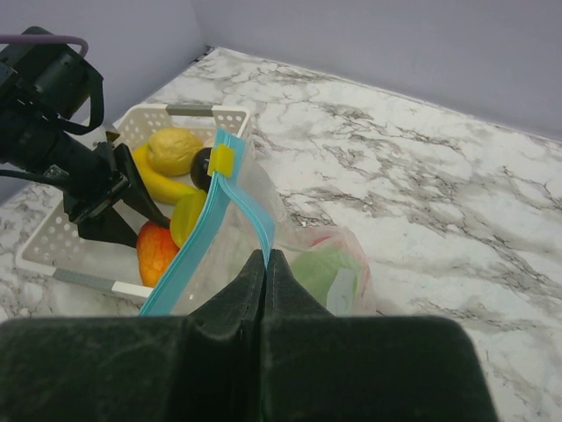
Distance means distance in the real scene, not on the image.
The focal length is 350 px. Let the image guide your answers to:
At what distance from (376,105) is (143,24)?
0.500 meters

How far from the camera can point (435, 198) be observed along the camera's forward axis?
0.459 metres

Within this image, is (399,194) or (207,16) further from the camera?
(207,16)

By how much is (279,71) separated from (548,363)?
24.63 inches

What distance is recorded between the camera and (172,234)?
428 millimetres

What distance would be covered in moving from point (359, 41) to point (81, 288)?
0.574m

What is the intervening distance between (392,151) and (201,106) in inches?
11.58

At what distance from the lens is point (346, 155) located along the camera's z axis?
0.530 metres

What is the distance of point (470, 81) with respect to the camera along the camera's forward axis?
518 millimetres

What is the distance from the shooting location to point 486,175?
46.9cm

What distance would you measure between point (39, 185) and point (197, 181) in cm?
32.2

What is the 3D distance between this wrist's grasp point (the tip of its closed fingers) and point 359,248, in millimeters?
297

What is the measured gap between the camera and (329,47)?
0.631 m

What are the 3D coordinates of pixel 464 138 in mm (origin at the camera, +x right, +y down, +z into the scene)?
(274, -112, 516)

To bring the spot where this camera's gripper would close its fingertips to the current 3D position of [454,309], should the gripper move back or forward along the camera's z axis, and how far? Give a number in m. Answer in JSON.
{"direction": "forward", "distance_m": 0.221}

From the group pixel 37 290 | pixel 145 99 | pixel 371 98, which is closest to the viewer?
pixel 37 290

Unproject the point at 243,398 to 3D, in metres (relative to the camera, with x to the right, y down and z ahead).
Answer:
(-0.007, 0.035, 0.064)

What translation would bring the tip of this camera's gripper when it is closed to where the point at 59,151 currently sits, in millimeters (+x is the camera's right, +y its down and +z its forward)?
(-222, -82, 198)

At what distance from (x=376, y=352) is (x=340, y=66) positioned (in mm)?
684

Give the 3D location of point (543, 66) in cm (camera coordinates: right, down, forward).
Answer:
(34.1, -19.1, 44.5)

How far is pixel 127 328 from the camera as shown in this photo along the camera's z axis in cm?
3.5

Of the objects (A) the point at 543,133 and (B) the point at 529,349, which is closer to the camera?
(B) the point at 529,349

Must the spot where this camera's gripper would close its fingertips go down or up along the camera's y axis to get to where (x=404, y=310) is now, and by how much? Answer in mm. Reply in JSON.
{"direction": "down", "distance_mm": 88}

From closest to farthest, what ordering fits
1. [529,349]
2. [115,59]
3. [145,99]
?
1. [529,349]
2. [115,59]
3. [145,99]

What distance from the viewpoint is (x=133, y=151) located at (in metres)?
0.543

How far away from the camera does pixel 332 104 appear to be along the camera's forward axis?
61.0 centimetres

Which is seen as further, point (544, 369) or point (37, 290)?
point (37, 290)
